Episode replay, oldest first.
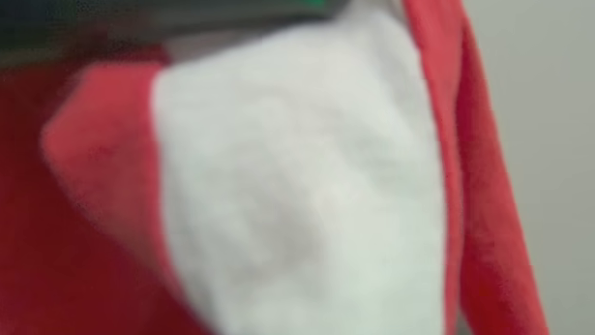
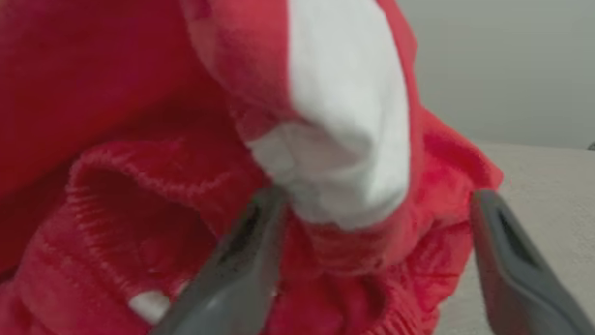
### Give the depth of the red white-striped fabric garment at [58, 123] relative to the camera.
Roughly 12.6 cm.

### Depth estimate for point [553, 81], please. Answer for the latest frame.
Roughly 85.3 cm.

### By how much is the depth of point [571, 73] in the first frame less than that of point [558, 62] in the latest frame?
31.4 cm.

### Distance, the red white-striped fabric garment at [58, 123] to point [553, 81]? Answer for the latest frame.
Roughly 92.5 cm.

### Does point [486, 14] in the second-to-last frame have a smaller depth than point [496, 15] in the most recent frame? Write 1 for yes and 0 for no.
1

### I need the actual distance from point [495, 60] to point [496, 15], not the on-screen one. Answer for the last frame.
Roughly 8.5 cm.

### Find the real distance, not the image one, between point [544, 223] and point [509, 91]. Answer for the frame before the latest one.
Roughly 17.2 cm.

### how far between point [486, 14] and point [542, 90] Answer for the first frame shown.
Roughly 11.8 cm.

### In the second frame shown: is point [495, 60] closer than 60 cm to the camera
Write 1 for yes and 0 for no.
0

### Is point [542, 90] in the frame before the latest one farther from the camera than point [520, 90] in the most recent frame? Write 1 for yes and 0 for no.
0

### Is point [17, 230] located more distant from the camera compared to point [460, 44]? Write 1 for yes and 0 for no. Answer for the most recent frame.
0

